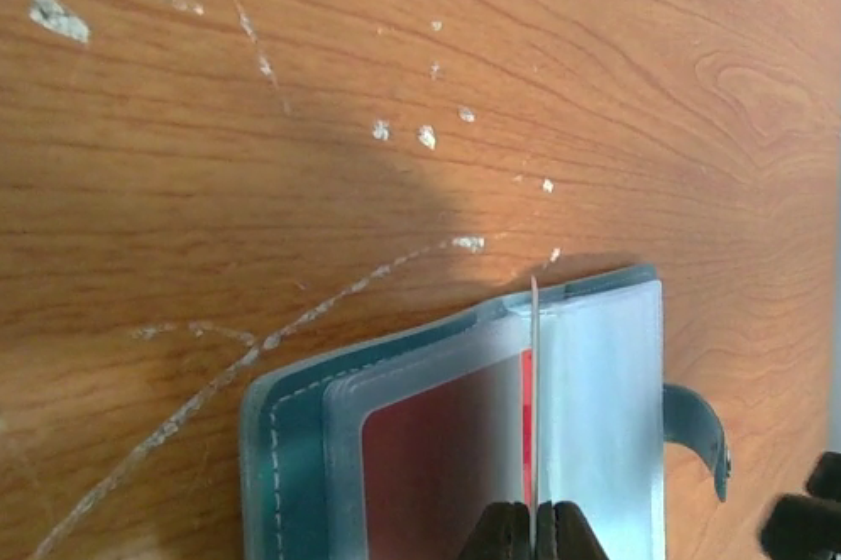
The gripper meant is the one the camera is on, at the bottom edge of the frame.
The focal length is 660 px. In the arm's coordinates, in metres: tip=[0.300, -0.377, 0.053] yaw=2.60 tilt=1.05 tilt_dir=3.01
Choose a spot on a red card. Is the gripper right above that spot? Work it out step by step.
Red card: pixel (440, 505)
Spot straight below the gripper: (395, 508)
Error right in the picture ~ 0.011 m
Error up in the picture ~ -0.004 m
Picture right, in the arm's axes = (cos(yaw), sin(yaw)) = (cos(2.60), sin(2.60)) = (-0.857, 0.516)
Picture up, in the arm's axes = (-sin(yaw), cos(yaw)) = (-0.516, -0.857)
Move = error right * picture right + error up * picture up = 0.011 * (-0.857, 0.516) + (-0.004) * (-0.516, -0.857) = (-0.007, 0.009) m
Target = tip + move = (0.300, -0.377) + (-0.007, 0.009) = (0.293, -0.368) m
Length of the move = sqrt((-0.007)**2 + 0.009**2) = 0.011 m
Lined up (within 0.02 m)? 0.011 < 0.02, so yes
